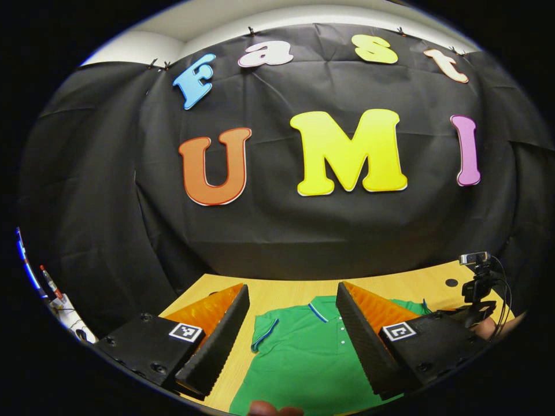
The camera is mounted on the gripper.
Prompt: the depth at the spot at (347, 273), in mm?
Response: Maybe 545 mm.

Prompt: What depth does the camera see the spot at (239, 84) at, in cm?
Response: It's roughly 52.5 cm from the lens.

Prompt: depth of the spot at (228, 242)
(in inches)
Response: About 24.5 in.

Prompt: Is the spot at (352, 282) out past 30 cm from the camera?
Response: yes

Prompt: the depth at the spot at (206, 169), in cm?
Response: It's about 60.5 cm away.

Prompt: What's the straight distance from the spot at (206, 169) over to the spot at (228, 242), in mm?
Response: About 301 mm.

